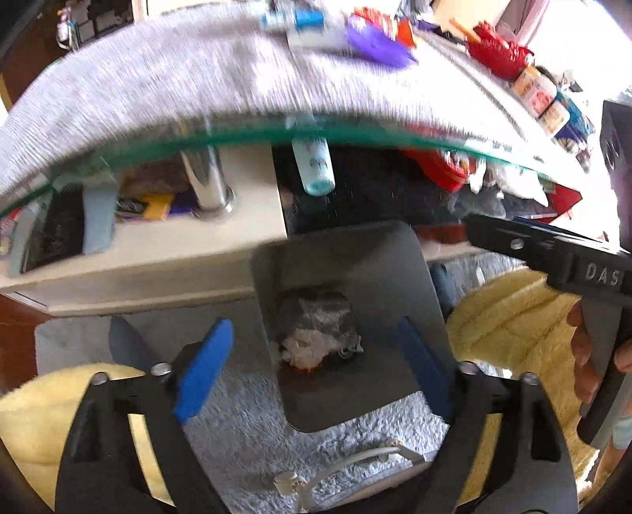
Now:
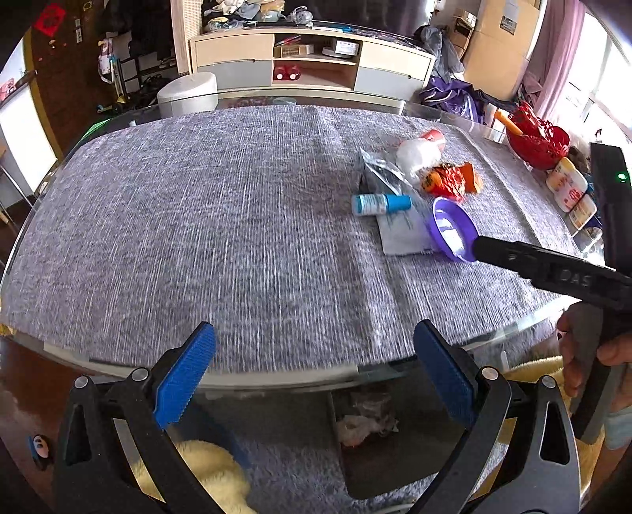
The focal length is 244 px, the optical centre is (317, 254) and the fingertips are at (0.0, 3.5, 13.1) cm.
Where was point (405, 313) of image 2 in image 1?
[309, 79]
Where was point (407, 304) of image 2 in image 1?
[311, 74]
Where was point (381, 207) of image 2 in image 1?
[288, 18]
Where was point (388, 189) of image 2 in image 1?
[298, 9]
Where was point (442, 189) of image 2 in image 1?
[364, 16]
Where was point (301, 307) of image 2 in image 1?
[177, 79]
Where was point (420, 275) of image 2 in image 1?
[333, 64]
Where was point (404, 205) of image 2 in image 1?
[317, 19]
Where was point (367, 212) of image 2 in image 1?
[273, 24]
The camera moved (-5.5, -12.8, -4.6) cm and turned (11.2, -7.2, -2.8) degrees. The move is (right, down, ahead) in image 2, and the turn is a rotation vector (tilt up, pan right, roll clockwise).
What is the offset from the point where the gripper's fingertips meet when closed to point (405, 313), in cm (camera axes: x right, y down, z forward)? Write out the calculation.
In image 1: (309, 79)
Lens distortion: too large to triangulate
Depth by eye ≈ 18.1 cm
Right of the camera ≈ 7.1 cm
Down from the camera ≈ 4.7 cm
From the fingertips = (right, down, depth) − fingertips = (7.1, 4.7, 18.1) − (0.0, 3.5, 13.1) = (7.1, 1.2, 5.0) cm
Is that point where the fingertips would close? no
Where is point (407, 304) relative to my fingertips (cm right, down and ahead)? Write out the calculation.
In image 1: (311, 74)
Lens distortion: too large to triangulate
Depth by eye ≈ 18.4 cm
Right of the camera ≈ 7.2 cm
Down from the camera ≈ 4.0 cm
From the fingertips = (right, down, depth) − fingertips = (7.2, 4.0, 18.4) − (0.0, 3.5, 13.1) = (7.2, 0.5, 5.3) cm
Is that point where the fingertips would close? no
